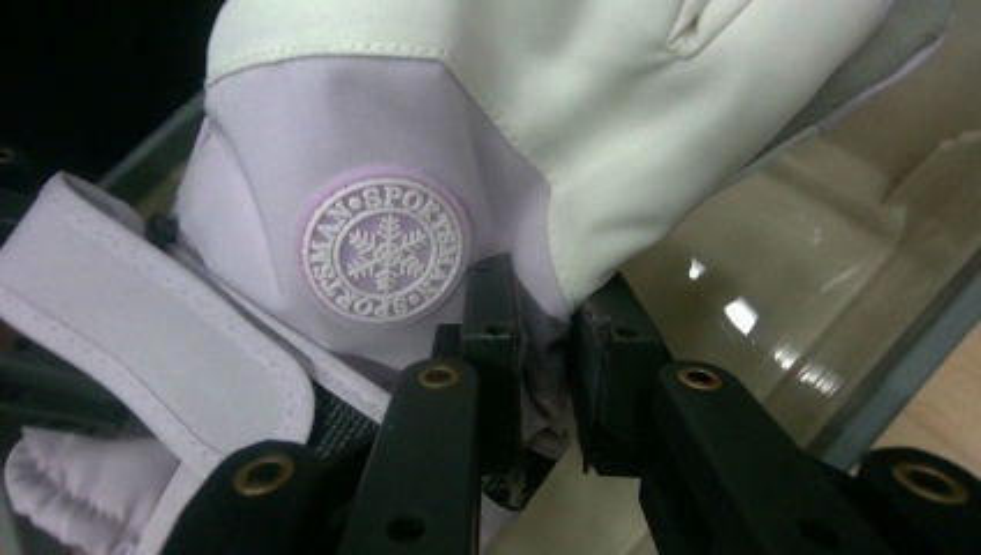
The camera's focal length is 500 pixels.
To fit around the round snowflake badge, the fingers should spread 2.7 centimetres.
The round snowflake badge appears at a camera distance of 8.6 centimetres.
